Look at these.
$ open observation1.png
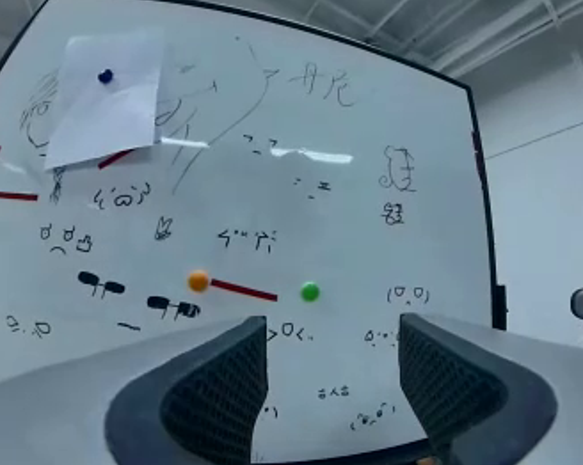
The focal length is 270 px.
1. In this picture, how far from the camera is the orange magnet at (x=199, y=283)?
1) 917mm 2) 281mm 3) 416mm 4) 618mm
3
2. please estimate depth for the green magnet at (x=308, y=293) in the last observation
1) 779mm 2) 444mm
2
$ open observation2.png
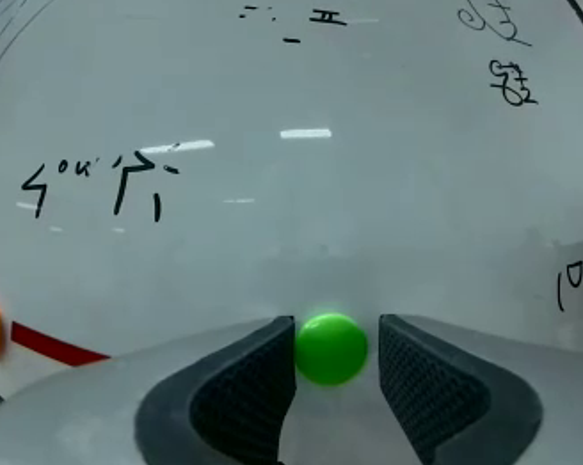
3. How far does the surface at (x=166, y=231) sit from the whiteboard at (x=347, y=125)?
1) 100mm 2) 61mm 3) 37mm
1
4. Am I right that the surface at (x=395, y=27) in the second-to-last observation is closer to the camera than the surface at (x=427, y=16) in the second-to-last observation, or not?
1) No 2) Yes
1
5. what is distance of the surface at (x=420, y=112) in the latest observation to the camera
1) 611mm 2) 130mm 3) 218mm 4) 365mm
2
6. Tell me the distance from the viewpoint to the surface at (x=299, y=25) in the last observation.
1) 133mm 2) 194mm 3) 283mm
1
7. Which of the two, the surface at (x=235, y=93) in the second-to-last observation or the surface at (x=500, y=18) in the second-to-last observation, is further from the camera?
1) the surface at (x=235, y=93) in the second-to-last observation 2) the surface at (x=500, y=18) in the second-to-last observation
2
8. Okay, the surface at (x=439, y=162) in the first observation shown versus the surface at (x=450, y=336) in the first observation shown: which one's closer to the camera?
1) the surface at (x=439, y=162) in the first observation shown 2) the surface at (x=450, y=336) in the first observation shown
2
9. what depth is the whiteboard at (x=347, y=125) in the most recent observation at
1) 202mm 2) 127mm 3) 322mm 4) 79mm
2
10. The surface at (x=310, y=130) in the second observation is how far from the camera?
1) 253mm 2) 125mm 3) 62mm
2
